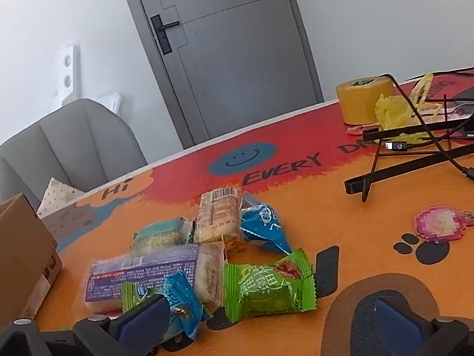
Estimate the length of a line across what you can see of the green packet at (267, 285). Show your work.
Actual size ≈ 5.7 cm
Endpoints: (224, 292), (314, 278)
Size in the image = √((314 - 224)² + (292 - 278)²) = 91 px
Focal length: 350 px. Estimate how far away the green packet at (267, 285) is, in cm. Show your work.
Depth = focal length · actual size / size in the image = 350 · 5.7 / 91 = 21.9 cm
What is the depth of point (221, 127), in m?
1.942
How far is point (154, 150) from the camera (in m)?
1.914
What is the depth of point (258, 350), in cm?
19.3
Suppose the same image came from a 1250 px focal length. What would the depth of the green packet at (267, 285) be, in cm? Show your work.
Depth = focal length · actual size / size in the image = 1250 · 5.7 / 91 = 78.3 cm
